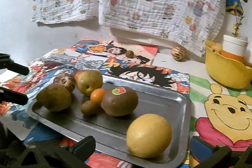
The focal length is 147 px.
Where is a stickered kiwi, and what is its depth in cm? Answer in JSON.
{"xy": [119, 102], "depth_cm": 23.2}
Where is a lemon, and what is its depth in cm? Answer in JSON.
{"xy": [149, 135], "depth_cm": 16.9}
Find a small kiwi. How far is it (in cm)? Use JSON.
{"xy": [88, 108], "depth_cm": 24.3}
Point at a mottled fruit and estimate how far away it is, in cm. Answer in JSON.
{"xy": [65, 81], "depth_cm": 27.2}
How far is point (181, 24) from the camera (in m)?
0.459
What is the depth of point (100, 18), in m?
0.477
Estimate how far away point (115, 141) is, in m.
0.215
